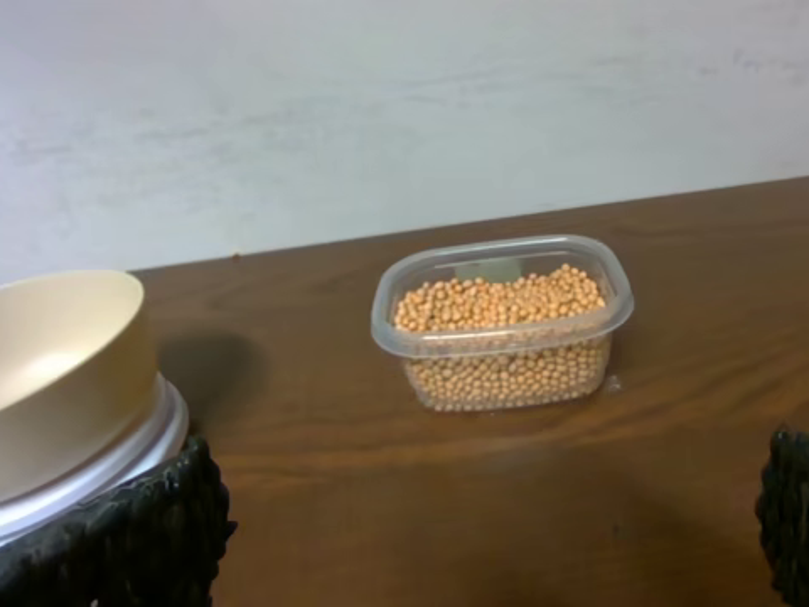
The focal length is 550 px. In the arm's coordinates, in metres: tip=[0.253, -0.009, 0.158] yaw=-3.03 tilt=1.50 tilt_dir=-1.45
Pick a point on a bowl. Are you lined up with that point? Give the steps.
Bowl: pixel (53, 353)
Going straight down, the gripper lands: below the image
Error right in the image ≈ -0.314 m
Error up in the image ≈ 0.242 m
Image right, in the arm's axes = (cos(yaw), sin(yaw)) = (cos(-3.03), sin(-3.03)) = (-0.994, -0.111)
Image up, in the arm's axes = (-sin(yaw), cos(yaw)) = (0.111, -0.994)
Move = error right * image right + error up * image up = -0.314 * (-0.994, -0.111) + 0.242 * (0.111, -0.994) = (0.339, -0.206) m
Target = tip + move = (0.253, -0.009) + (0.339, -0.206) = (0.592, -0.215) m
Distance to move = sqrt(0.339^2 + (-0.206)^2) = 0.397 m
Lined up (within 0.02 m)? 0.397 >= 0.02, so no
